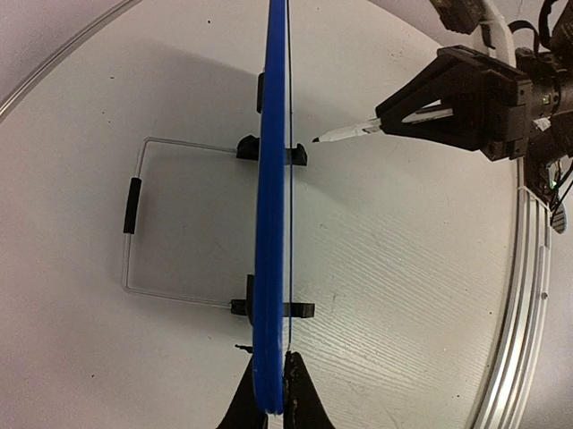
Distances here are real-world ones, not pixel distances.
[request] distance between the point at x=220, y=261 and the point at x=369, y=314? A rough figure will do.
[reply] I'd say 0.16m.
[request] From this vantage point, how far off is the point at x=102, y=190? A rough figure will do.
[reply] Maybe 0.27m.
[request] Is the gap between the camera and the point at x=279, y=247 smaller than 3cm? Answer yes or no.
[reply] no
